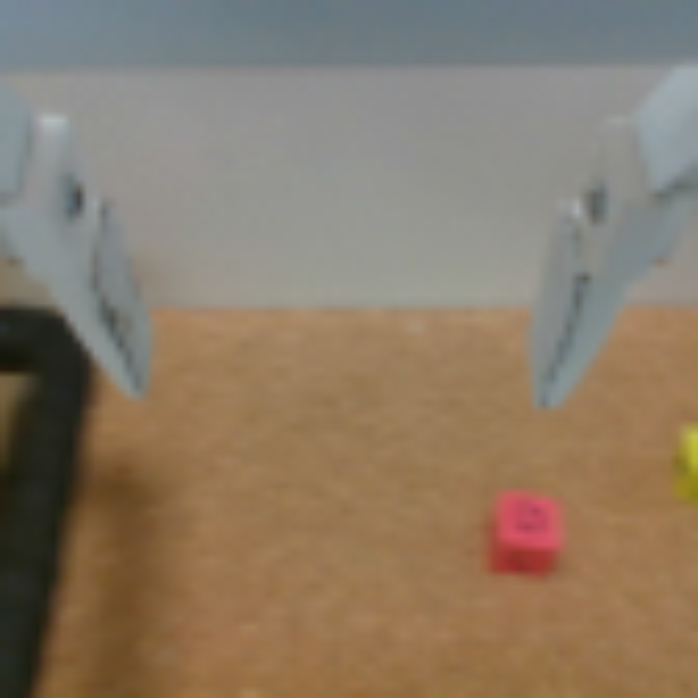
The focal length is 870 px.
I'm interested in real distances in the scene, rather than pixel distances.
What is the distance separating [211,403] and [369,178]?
20.2 cm

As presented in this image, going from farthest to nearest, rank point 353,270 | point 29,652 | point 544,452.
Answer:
point 353,270, point 544,452, point 29,652

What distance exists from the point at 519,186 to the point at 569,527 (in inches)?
10.06

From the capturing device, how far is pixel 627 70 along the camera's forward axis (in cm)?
61.3

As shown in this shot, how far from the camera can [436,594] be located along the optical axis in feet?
1.689

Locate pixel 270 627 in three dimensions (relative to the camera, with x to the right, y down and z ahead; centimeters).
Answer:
(-4.9, 15.6, 49.3)

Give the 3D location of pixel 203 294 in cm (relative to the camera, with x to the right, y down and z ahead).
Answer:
(-11.7, -4.2, 66.5)

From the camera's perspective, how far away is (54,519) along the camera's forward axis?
0.362 meters

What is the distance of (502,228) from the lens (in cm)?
66.9

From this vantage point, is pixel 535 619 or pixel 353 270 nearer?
pixel 535 619

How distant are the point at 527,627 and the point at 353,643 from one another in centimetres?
10.1

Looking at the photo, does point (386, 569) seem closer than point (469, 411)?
Yes

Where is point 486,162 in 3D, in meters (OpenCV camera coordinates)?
(0.095, -0.139, 0.644)

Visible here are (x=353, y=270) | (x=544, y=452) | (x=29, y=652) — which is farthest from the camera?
(x=353, y=270)

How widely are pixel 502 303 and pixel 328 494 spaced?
0.226m

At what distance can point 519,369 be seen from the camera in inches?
25.15

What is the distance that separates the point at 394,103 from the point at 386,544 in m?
0.306

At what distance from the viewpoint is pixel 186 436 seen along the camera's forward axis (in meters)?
0.576

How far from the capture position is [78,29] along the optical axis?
1.988ft

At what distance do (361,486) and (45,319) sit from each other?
0.227m

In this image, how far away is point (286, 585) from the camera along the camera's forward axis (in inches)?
20.10

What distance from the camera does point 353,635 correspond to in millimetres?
494
